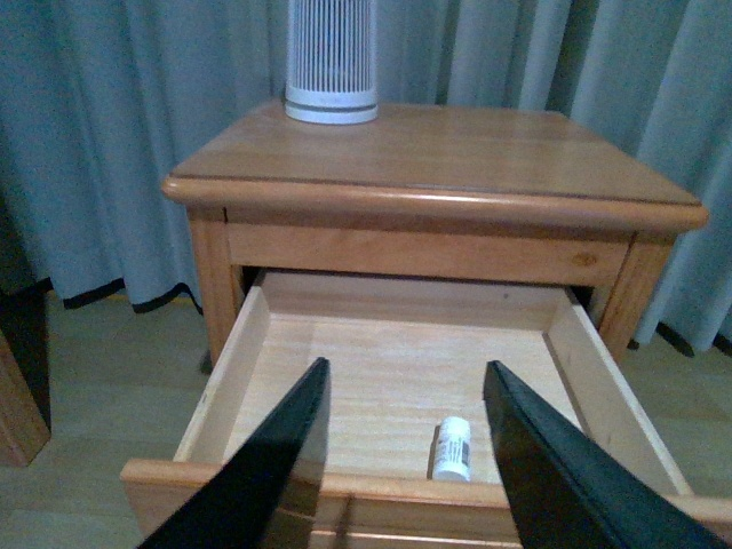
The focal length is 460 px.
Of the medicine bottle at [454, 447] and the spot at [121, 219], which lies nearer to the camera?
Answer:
The medicine bottle at [454, 447]
